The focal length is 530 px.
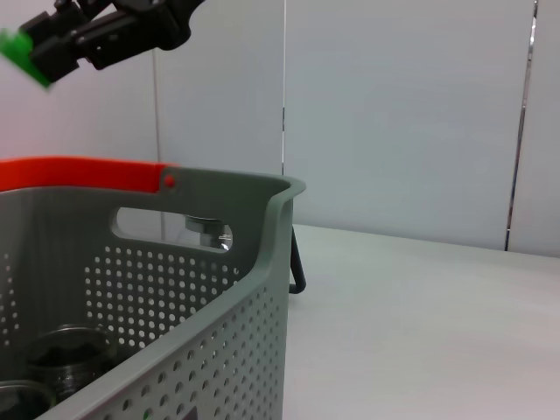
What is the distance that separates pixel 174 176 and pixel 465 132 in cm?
56.7

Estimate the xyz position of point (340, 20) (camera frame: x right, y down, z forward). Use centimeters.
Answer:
(10.7, -30.9, 86.1)

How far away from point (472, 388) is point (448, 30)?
0.553 meters

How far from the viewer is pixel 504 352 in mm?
518

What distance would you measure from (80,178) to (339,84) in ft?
1.824

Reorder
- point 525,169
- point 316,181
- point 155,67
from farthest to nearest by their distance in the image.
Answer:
point 316,181 > point 525,169 > point 155,67

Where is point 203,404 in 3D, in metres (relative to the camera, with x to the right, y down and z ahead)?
(-0.033, 0.089, 0.248)

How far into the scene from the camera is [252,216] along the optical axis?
0.381m

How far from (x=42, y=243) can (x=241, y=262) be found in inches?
6.68

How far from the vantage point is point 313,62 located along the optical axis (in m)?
0.894

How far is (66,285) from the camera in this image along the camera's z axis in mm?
448

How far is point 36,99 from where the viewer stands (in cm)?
46.2

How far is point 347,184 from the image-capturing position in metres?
0.918

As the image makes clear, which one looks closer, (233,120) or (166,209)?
(166,209)

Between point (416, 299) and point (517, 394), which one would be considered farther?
point (416, 299)

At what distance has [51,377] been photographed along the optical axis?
1.327 ft

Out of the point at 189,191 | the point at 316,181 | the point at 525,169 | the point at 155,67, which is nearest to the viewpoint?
the point at 189,191

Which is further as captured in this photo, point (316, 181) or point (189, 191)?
point (316, 181)

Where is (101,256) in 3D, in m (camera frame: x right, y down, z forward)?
(-0.142, 0.036, 0.442)

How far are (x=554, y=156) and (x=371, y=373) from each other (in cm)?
49.7

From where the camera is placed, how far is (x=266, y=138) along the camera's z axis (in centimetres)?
95.4

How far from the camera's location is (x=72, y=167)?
433 mm

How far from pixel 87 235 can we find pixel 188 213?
97 millimetres
